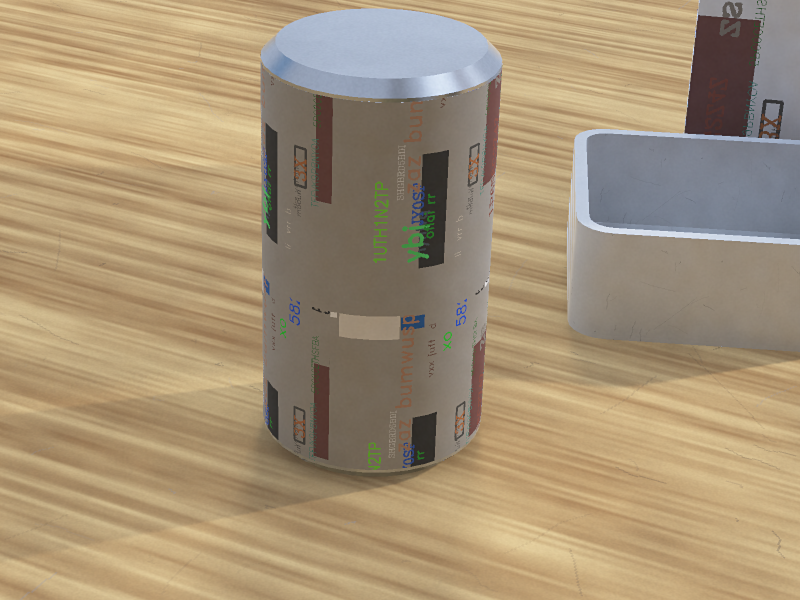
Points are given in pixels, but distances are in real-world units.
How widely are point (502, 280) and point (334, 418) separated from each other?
144mm

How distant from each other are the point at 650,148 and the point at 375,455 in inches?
8.05

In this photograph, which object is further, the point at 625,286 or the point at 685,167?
the point at 685,167

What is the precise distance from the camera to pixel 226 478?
49.3cm

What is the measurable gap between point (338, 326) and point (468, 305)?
0.124ft

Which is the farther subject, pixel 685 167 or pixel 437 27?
pixel 685 167

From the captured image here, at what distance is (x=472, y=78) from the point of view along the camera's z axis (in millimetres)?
449

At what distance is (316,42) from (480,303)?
0.087 meters

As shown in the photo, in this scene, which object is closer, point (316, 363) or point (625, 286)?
point (316, 363)

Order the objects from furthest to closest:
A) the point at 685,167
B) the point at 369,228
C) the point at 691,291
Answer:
1. the point at 685,167
2. the point at 691,291
3. the point at 369,228

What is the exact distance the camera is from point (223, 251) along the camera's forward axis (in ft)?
2.051

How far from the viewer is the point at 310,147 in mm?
450

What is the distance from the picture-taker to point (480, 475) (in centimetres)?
49.8

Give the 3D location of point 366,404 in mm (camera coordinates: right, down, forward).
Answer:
(-9, 29, 480)

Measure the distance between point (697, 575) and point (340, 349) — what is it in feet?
0.375

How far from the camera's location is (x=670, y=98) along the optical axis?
0.780 m

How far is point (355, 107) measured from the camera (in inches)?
17.31

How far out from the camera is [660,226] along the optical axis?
64.9cm

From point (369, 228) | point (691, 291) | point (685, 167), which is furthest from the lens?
point (685, 167)

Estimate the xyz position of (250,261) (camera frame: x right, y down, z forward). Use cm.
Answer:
(-5.4, -1.4, 61.9)

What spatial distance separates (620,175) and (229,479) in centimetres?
22.2

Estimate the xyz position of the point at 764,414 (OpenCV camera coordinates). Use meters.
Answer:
(0.114, 0.036, 0.534)

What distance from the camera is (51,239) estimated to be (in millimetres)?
630
